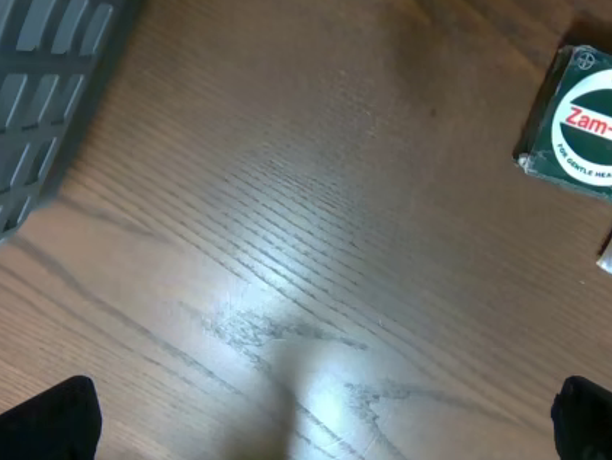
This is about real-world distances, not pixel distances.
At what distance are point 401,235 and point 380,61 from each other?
0.099 meters

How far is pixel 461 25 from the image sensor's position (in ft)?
0.811

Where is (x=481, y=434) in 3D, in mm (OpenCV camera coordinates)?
(115, 134, 301)

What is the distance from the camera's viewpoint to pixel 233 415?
33.0 cm

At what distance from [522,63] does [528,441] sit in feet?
0.764

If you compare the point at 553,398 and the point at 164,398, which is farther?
the point at 164,398

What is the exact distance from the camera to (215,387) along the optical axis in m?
0.327

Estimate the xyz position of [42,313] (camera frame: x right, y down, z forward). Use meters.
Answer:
(-0.185, 0.059, 0.336)

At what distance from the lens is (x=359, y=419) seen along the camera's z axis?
0.314 meters

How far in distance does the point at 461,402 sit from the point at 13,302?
1.035ft

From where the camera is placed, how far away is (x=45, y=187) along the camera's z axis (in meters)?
0.303

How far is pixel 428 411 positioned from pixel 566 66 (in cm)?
21.8

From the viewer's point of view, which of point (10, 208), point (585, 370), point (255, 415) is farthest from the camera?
point (255, 415)

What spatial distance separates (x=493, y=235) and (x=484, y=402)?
11.1 centimetres

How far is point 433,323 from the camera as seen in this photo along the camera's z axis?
0.948ft

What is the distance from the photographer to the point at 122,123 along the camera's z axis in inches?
11.50

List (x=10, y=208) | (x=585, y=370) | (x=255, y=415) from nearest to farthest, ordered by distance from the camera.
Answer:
(x=10, y=208) → (x=585, y=370) → (x=255, y=415)

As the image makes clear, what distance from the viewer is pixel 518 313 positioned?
278mm

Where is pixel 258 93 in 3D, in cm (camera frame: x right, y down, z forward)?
(-2.7, -7.8, 27.4)

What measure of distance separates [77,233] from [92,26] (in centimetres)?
14.4

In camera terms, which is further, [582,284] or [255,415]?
[255,415]

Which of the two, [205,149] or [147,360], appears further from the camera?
[147,360]

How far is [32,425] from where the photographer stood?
0.079m
